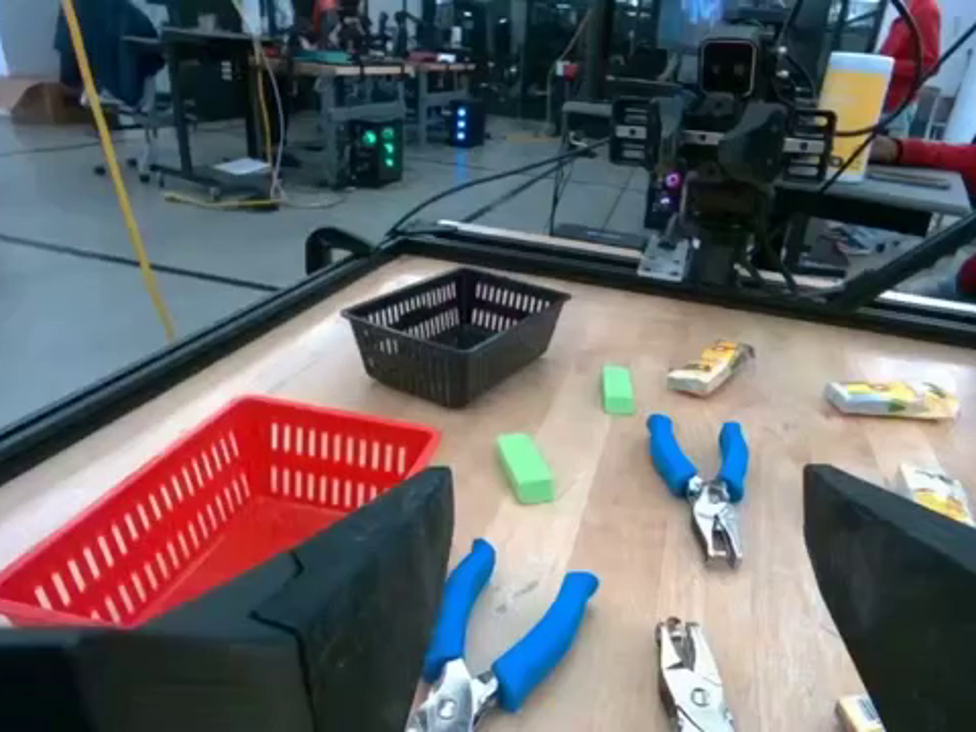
If this were one lens of a stereo pair, which would show the larger disparity between left and right images: the bright green eraser block near (525,466) or the blue-handled plier near (466,694)?
=> the blue-handled plier
If the items were listed from top to bottom as they appear in the image, would the bright green eraser block near (525,466) come after the blue-handled plier near (466,694)?
=> no
If the gripper moves right in the camera's view, relative to the blue-handled plier near (466,694) is it heading toward it or away from it?
=> away from it
If the gripper moves left in the camera's view, relative to the blue-handled plier near (466,694) is it heading away from it or toward it?
=> toward it
